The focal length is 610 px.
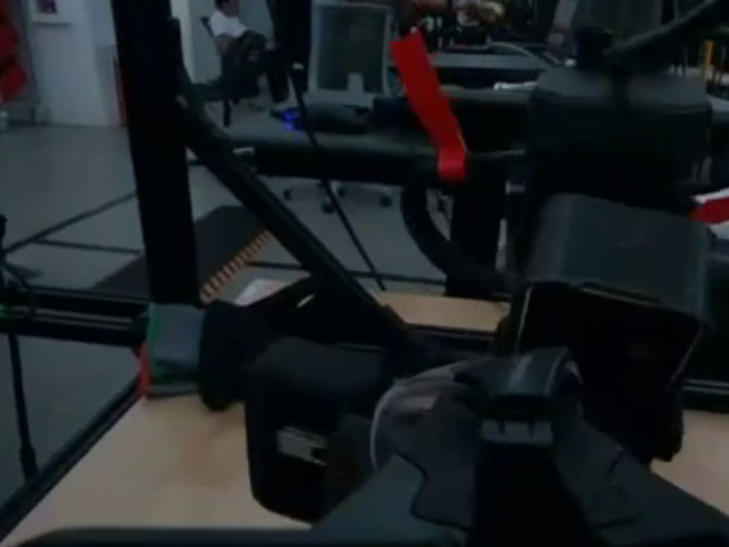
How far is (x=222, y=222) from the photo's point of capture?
10.826ft

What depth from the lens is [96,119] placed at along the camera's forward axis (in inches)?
193.48

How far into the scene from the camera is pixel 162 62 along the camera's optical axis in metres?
0.485

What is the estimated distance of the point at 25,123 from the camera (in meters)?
5.324

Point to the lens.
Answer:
(429, 403)

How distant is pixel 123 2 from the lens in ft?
1.516

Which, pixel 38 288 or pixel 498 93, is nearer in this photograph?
pixel 38 288

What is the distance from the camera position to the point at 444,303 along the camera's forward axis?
2.255 ft

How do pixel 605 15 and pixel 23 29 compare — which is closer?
pixel 605 15

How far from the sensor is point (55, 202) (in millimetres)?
3437

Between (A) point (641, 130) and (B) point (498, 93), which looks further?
(B) point (498, 93)

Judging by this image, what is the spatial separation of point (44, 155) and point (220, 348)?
14.692 ft

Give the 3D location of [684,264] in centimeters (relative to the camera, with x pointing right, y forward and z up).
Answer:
(8.4, 15.1, 0.2)

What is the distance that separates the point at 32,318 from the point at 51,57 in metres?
4.867

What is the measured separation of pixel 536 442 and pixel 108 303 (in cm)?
62.8

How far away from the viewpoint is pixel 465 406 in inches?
3.50

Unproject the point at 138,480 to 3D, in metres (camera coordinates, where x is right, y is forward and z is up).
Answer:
(-0.158, 0.439, -0.146)
